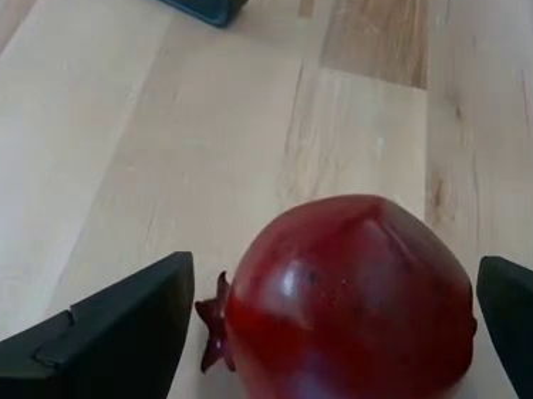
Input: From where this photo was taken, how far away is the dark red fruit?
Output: 7 cm
